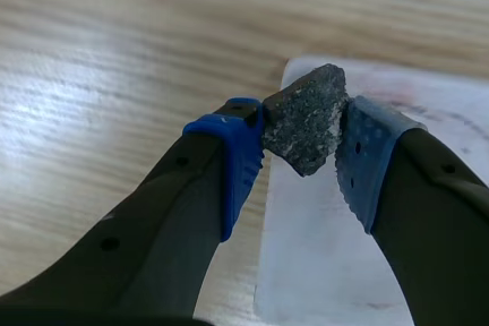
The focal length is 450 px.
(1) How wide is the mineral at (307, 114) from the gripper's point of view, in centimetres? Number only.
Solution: 2.3
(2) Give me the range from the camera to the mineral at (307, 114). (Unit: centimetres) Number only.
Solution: 13.0
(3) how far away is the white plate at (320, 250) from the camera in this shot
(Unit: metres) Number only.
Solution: 0.151
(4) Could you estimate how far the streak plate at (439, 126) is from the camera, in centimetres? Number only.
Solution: 13.2
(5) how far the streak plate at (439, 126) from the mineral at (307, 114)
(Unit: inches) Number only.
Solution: 1.6
